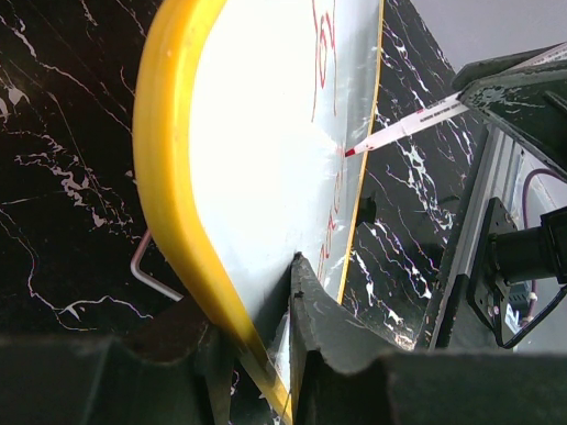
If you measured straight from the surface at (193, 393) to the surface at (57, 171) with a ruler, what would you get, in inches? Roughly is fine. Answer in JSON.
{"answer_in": 8}
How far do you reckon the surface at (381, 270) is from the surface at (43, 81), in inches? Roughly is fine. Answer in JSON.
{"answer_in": 12}
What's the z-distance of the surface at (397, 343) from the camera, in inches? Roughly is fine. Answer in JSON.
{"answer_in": 15}
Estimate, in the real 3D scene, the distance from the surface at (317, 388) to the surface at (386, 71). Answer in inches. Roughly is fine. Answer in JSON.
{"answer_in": 20}
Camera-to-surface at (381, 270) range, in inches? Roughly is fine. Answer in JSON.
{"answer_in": 16}
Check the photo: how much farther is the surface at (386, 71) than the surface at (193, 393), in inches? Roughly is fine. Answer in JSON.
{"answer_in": 18}
